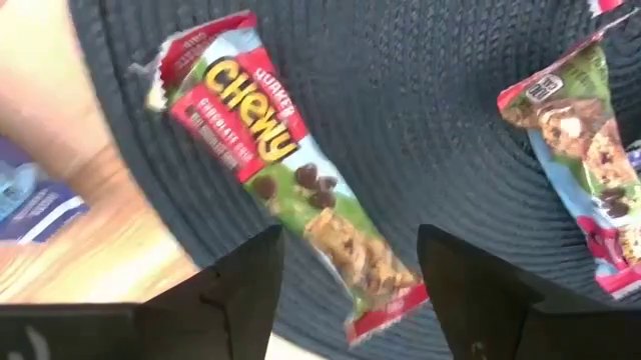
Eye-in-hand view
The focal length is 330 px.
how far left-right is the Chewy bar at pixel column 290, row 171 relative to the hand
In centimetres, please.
left by 2.0 cm

